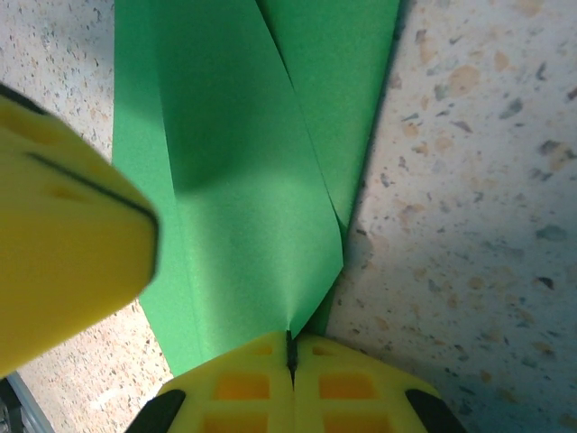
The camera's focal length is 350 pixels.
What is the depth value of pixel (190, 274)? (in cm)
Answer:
11 cm.
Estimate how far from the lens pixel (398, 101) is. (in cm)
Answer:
7 cm.
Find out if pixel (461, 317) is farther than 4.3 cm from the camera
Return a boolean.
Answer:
True
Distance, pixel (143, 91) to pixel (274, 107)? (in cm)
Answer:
5 cm.
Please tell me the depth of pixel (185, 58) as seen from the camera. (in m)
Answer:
0.09 m.
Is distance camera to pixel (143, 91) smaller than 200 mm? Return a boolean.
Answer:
True
